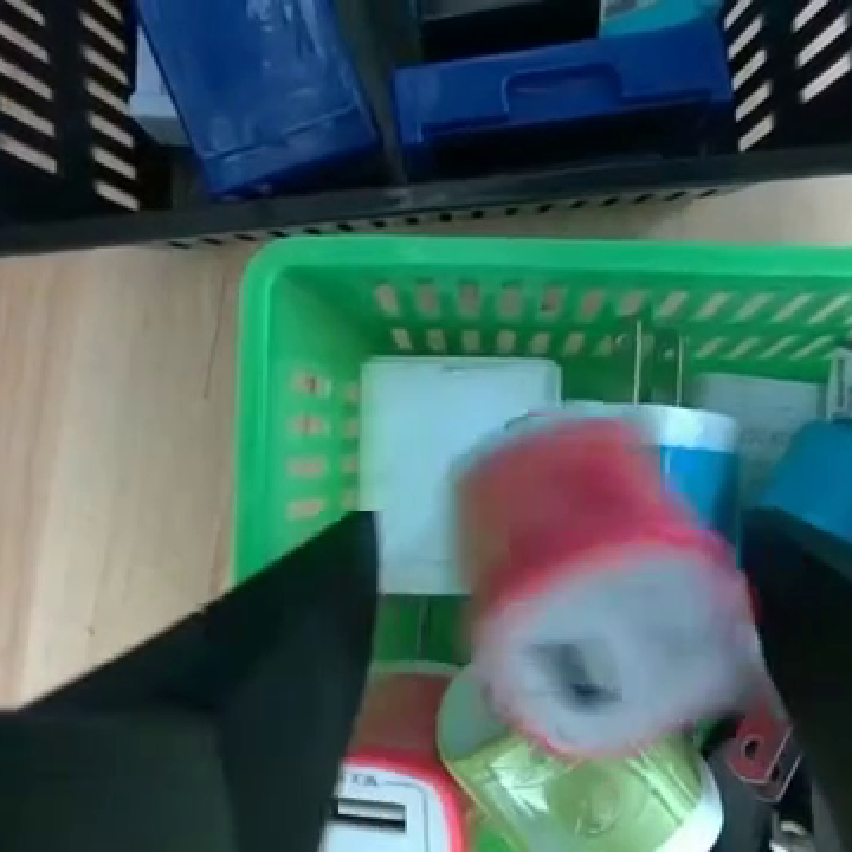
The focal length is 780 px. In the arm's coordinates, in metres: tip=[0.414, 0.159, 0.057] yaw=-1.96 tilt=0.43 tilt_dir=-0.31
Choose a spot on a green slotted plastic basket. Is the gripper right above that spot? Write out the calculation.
Green slotted plastic basket: pixel (349, 297)
Where the gripper would land: (579, 551)
Error right in the picture ≈ -0.038 m
Error up in the picture ≈ 0.041 m
Picture right, in the arm's axes = (cos(yaw), sin(yaw)) = (cos(-1.96), sin(-1.96)) = (-0.379, -0.925)
Picture up, in the arm's axes = (-sin(yaw), cos(yaw)) = (0.925, -0.379)
Move = error right × picture right + error up × picture up = -0.038 × (-0.379, -0.925) + 0.041 × (0.925, -0.379) = (0.052, 0.020) m
Goal = tip + move = (0.414, 0.159) + (0.052, 0.020) = (0.466, 0.179) m
Distance to move = √(0.052² + 0.020²) = 0.056 m
Lined up (within 0.02 m)? 0.056 ≥ 0.02, so no
